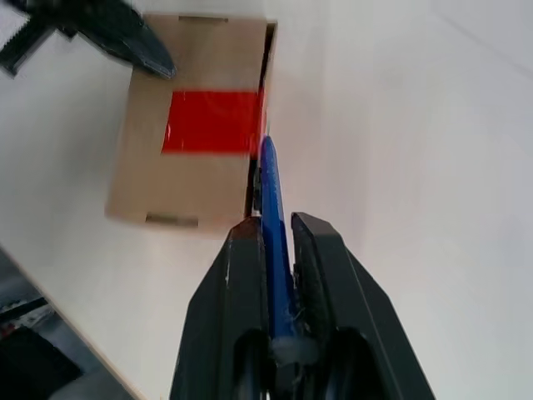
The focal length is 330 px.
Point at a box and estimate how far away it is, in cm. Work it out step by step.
Position in the image: (193, 127)
Edge pixels: (126, 108), (262, 131)
Size in the image = √((262 - 126)² + (131 - 108)²) = 138 px
True size ≈ 7.8 cm
Depth = focal length × true size / size in the image = 330 × 7.8 / 138 = 18.7 cm
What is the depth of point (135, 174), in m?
0.173
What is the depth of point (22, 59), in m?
0.181
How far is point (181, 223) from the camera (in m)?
0.165
